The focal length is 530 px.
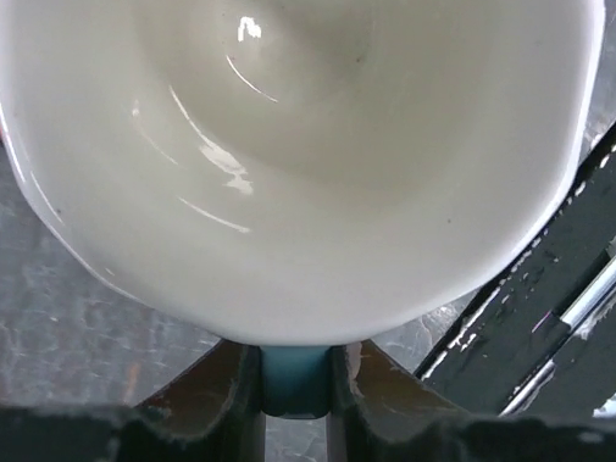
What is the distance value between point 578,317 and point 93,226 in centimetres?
34.6

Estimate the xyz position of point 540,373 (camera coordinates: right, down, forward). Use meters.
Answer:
(0.159, 0.098, 0.357)

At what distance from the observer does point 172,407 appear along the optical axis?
75mm

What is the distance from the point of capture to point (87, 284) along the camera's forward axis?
0.355m

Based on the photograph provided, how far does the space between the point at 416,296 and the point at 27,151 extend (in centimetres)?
6.3

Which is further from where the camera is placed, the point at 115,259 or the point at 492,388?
the point at 492,388

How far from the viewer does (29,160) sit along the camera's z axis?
7.7 cm

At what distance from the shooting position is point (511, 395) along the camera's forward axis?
36.3cm

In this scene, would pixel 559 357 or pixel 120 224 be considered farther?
pixel 559 357

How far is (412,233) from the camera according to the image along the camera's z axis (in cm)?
8.7

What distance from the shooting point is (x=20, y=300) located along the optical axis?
1.182 ft

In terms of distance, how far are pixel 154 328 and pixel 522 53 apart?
1.075 feet

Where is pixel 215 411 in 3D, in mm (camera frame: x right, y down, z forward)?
(-13, 26, 74)

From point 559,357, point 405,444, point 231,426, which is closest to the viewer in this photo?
point 405,444

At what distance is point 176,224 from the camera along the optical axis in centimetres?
8.7

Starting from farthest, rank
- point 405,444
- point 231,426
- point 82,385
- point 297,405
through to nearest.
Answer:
point 82,385 > point 297,405 > point 231,426 > point 405,444

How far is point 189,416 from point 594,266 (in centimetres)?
33.4

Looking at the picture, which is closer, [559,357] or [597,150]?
[597,150]

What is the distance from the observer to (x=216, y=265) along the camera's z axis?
0.087 metres

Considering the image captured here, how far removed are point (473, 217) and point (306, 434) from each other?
334mm

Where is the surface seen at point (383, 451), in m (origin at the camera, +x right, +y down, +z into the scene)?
(0.006, 0.019, 0.044)

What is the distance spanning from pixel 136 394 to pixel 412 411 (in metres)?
0.346

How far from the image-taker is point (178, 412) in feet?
0.238
